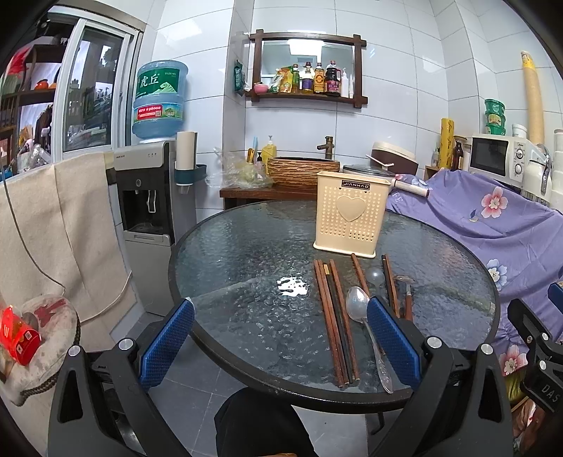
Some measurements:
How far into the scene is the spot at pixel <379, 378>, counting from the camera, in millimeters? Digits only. 169
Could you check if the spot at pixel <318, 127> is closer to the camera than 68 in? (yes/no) Yes.
